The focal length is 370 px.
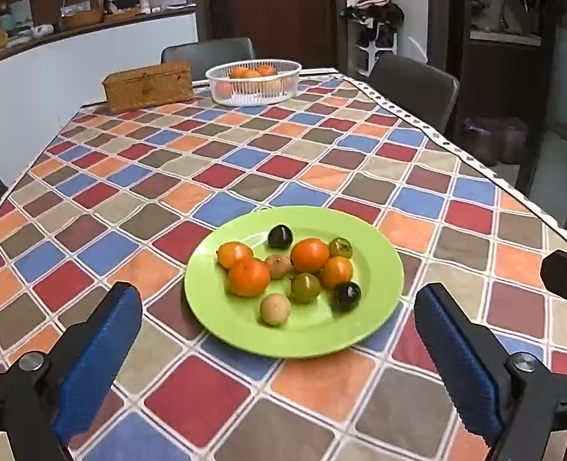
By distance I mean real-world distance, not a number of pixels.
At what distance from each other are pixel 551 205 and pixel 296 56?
189.0 centimetres

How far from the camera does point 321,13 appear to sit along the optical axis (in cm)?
220.4

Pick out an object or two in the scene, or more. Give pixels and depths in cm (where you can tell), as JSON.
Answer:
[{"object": "green plate", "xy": [372, 318], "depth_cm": 31.3}, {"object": "wicker box", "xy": [149, 85], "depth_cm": 90.3}, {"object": "white mesh basket", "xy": [254, 82]}]

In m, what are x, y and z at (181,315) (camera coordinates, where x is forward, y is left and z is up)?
(0.346, 0.099, -0.085)

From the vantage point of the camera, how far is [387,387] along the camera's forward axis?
0.896 feet

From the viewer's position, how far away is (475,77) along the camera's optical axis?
1.858m

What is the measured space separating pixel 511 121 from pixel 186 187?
2.317 metres

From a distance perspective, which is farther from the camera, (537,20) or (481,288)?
(537,20)

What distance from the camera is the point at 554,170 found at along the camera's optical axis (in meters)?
1.212

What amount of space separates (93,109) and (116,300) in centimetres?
110.6

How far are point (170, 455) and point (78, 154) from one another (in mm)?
676

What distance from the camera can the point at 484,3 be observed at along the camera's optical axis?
2.066 meters

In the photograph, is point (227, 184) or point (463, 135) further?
point (463, 135)

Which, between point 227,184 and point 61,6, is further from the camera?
point 61,6

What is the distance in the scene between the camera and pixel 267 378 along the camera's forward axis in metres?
0.289

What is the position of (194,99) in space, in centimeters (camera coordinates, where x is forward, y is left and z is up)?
(95.7, 25.0, 36.0)

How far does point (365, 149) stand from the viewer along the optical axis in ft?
2.091

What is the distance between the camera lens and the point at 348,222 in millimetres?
428
